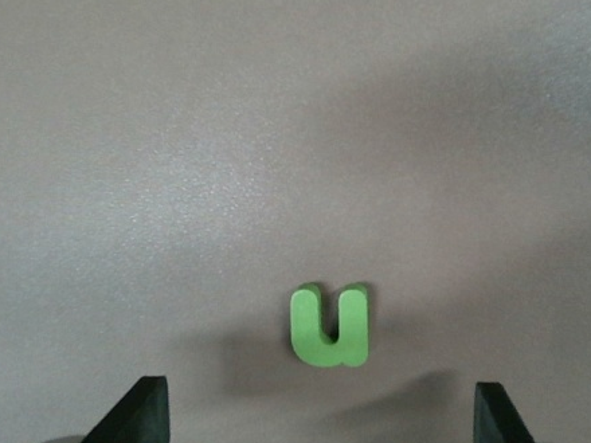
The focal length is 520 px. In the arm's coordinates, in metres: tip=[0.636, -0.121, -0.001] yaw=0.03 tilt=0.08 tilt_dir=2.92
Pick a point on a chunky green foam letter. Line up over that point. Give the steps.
Chunky green foam letter: pixel (313, 345)
Where the gripper would land: (323, 400)
Error right in the picture ≈ -0.001 m
Error up in the picture ≈ 0.021 m
Picture right, in the arm's axes = (cos(yaw), sin(yaw)) = (cos(0.03), sin(0.03)) = (1.000, 0.030)
Picture up, in the arm's axes = (-sin(yaw), cos(yaw)) = (-0.030, 1.000)
Move = error right · picture right + error up · picture up = -0.001 · (1.000, 0.030) + 0.021 · (-0.030, 1.000) = (-0.002, 0.021) m
Target = tip + move = (0.636, -0.121) + (-0.002, 0.021) = (0.634, -0.100) m
Length of the move = √((-0.002)² + 0.021²) = 0.021 m
Lined up to begin with (within 0.02 m)? 0.021 ≥ 0.02, so no
